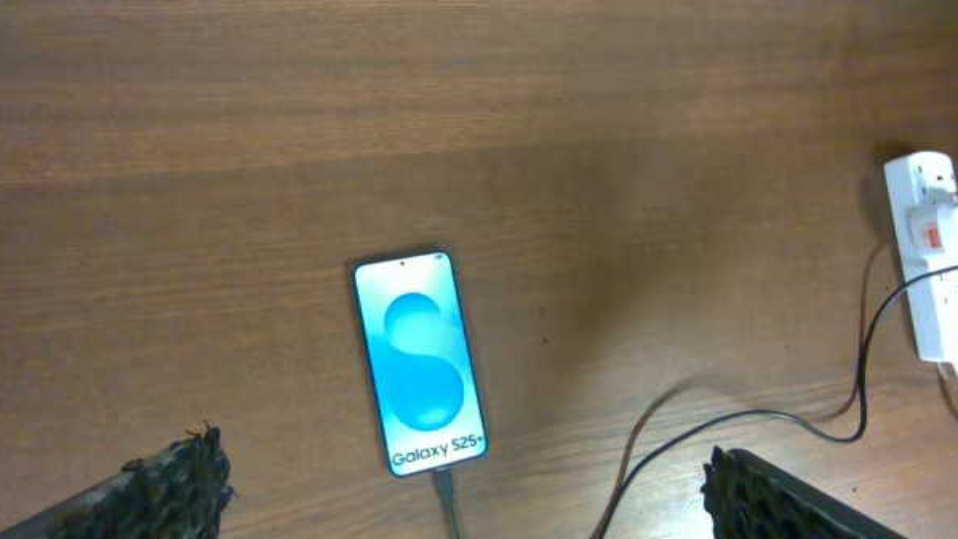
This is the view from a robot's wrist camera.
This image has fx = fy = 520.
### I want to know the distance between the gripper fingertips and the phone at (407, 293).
Close to 29.6 cm.

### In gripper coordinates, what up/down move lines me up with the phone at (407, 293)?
It's 10.0 cm down in the gripper's frame.

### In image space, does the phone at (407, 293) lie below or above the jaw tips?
The phone at (407, 293) appears above the jaw tips in the image.

